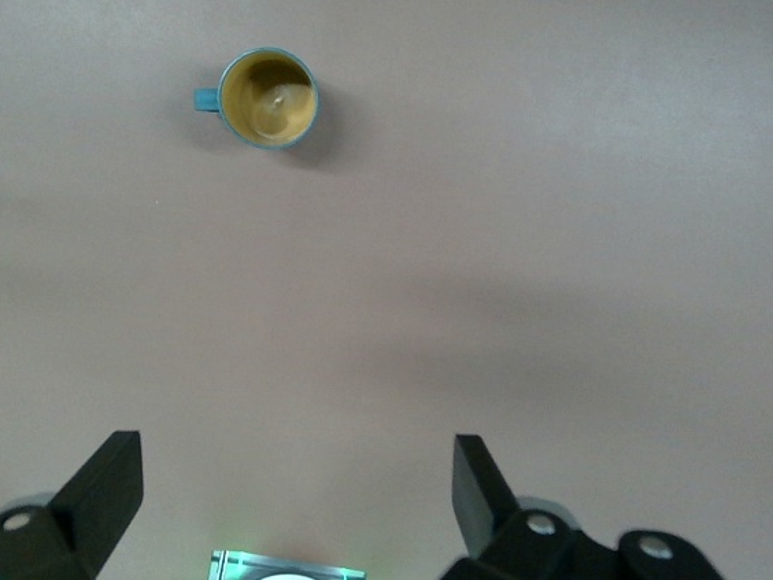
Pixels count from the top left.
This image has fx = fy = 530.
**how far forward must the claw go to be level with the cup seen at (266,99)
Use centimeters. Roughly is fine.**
38

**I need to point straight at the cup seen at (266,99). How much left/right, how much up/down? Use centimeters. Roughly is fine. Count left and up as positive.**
[6, 17]

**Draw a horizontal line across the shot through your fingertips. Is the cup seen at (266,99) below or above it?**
above

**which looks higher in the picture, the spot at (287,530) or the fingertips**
the fingertips

